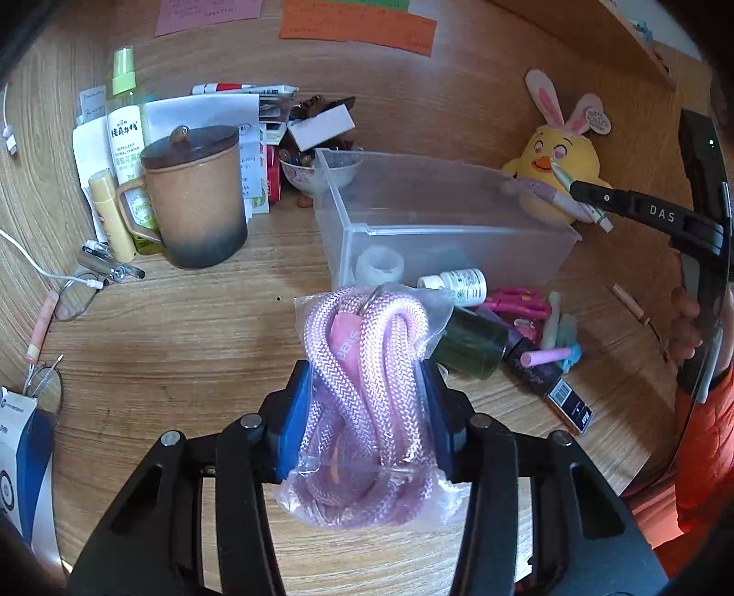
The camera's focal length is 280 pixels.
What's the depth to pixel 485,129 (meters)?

It's 0.390 m away.

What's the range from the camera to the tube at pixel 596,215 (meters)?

About 0.183 m from the camera.

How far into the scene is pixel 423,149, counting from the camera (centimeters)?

Close to 40.2 cm.

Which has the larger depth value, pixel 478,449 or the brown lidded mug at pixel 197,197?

The brown lidded mug at pixel 197,197.

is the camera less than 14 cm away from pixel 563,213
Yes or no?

No.

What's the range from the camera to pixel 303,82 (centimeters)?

Approximately 28.9 cm.

